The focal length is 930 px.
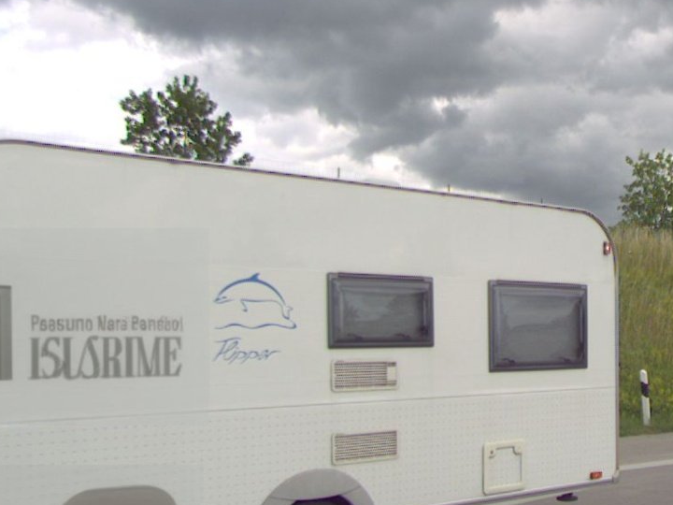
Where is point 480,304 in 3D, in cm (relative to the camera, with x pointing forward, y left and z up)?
(615, -97, -33)

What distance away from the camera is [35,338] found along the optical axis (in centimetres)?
475

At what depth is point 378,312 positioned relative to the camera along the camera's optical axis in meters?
5.75

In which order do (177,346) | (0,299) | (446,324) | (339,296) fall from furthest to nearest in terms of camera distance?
(446,324)
(339,296)
(177,346)
(0,299)

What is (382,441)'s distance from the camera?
5.67 meters

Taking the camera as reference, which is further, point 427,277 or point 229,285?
point 427,277

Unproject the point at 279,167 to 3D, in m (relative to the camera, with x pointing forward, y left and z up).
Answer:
(5.40, 0.30, 0.45)

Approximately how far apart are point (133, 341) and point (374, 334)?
4.54 feet

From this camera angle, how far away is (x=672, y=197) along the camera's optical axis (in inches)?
1733

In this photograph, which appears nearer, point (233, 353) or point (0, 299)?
point (0, 299)

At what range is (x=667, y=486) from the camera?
9.22 m

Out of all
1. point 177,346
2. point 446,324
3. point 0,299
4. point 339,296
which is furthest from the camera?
point 446,324

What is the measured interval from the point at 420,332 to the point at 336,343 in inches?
23.8

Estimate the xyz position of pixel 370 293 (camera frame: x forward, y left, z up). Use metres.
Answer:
(5.72, -0.22, -0.24)

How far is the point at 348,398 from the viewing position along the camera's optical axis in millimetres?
5595

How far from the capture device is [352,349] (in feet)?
18.5

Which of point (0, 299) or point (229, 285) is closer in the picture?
point (0, 299)

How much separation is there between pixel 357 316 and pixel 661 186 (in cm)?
4173

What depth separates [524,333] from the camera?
20.8 ft

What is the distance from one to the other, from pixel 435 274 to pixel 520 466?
1.45 m

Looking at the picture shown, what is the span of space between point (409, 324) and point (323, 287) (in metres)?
0.68

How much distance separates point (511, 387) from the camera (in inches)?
247

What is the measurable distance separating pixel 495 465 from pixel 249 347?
6.32ft
